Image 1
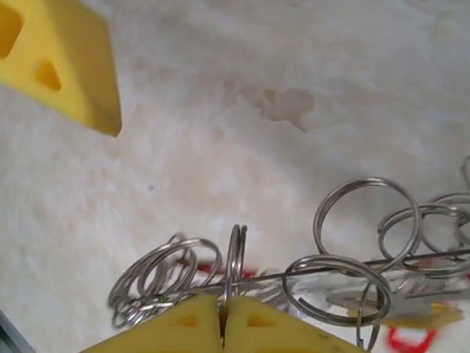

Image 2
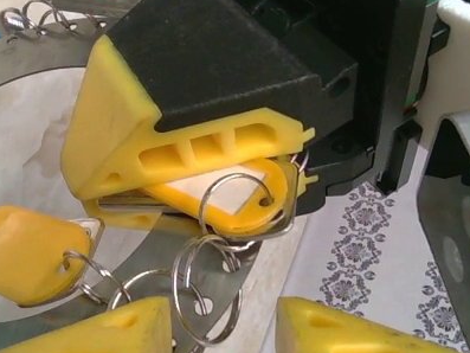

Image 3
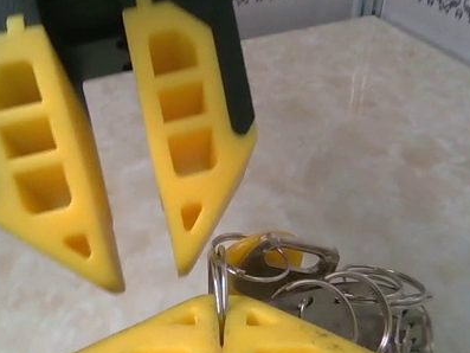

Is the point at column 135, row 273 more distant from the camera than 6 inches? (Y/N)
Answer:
Y
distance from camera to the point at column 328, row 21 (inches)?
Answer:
33.1 inches
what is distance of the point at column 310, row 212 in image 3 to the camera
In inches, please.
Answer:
16.7 inches
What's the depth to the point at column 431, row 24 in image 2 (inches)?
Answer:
4.1 inches
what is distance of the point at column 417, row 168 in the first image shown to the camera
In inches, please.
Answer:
10.9 inches
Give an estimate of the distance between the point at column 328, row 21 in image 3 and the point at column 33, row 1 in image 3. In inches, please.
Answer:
31.9 inches
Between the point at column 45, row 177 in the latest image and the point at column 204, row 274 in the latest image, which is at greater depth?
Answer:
the point at column 204, row 274 in the latest image
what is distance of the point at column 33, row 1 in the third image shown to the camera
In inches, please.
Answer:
3.9 inches
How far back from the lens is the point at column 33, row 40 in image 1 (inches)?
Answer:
3.6 inches
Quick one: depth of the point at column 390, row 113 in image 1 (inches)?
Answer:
11.3 inches
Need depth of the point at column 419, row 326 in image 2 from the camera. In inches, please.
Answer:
24.1 inches
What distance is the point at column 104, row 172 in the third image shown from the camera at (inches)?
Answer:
18.6 inches
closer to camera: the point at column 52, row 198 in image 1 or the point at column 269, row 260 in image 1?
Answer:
the point at column 269, row 260 in image 1
